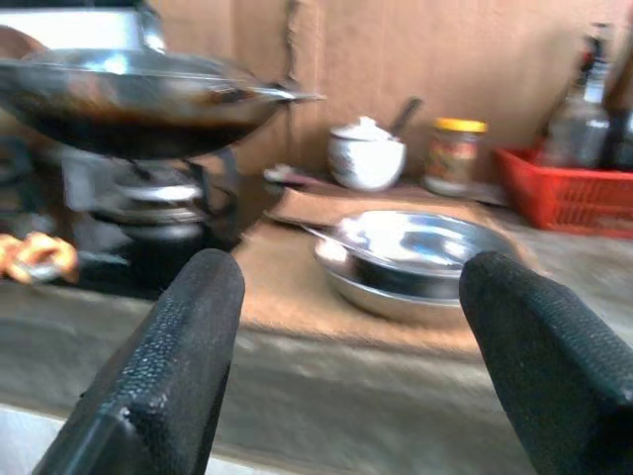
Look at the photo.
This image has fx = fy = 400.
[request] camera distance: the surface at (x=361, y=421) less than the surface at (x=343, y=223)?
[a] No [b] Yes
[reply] b
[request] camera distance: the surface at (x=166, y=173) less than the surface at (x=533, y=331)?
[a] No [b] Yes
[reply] a
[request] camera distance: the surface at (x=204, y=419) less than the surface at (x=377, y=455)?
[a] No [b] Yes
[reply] b
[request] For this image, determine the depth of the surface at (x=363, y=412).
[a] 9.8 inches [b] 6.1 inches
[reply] a
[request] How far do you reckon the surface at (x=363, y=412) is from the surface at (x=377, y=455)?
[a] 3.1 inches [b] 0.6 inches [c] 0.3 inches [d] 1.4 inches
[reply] d
